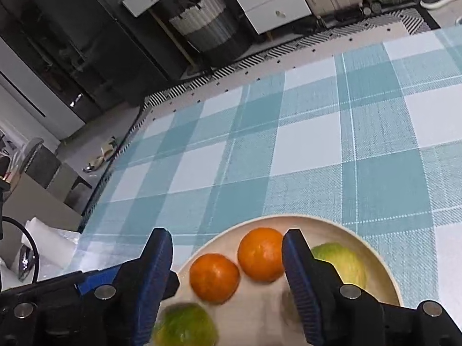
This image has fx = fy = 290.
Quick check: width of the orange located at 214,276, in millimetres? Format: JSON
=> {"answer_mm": 43}
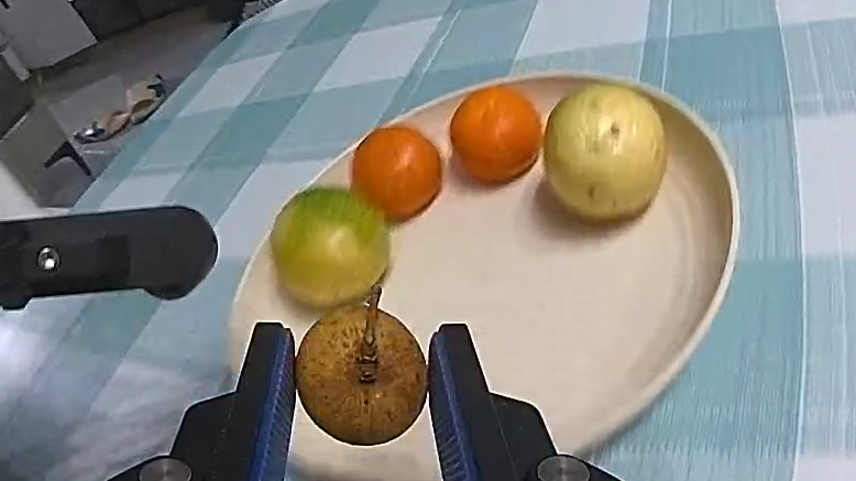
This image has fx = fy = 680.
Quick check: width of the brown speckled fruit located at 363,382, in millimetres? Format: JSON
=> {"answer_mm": 24}
